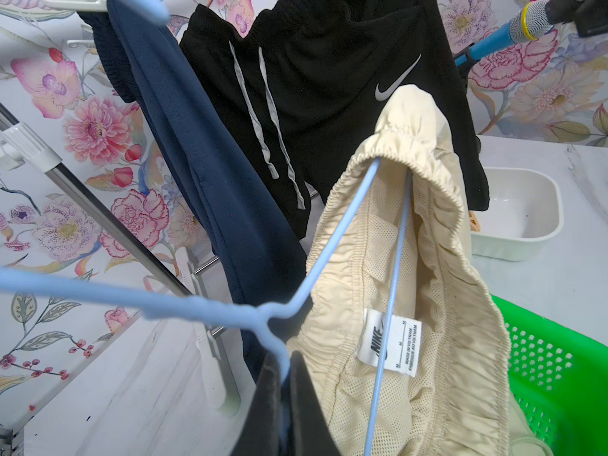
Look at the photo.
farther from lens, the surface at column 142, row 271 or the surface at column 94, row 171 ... The surface at column 142, row 271.
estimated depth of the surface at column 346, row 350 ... 20.4 centimeters.
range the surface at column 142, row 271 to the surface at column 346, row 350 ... 57.2 centimeters.
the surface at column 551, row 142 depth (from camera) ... 59.6 centimeters.
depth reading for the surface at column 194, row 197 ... 23.0 centimeters.
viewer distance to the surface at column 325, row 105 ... 34.0 centimeters.
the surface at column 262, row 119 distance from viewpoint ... 39.5 centimeters.
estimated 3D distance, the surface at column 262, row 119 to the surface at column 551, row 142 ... 63.6 centimeters.
